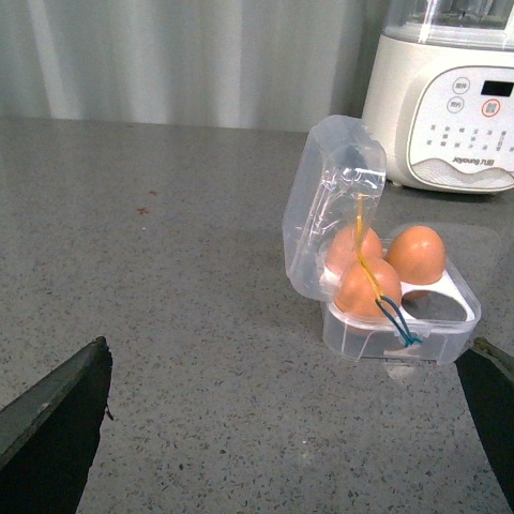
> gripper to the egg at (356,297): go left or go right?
Right.
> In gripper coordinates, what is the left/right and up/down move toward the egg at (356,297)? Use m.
Right: 0.057 m, down: 0.077 m.
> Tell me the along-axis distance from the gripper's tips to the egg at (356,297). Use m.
0.136 m.
